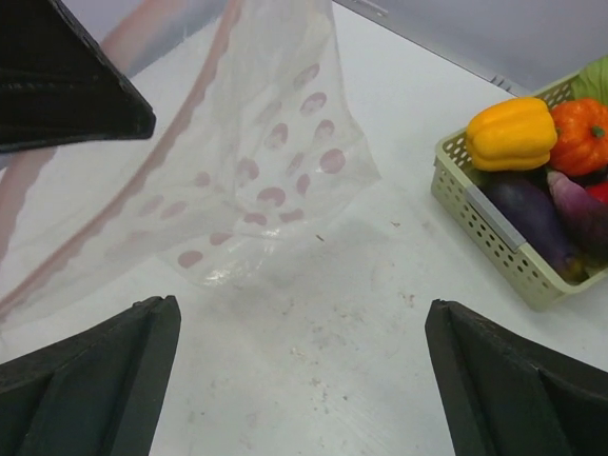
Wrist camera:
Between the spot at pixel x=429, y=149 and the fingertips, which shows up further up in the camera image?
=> The spot at pixel x=429, y=149.
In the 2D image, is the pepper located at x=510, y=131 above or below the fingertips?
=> Above.
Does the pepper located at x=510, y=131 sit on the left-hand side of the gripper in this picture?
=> No.
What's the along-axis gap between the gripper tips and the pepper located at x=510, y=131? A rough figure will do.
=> 12 inches.
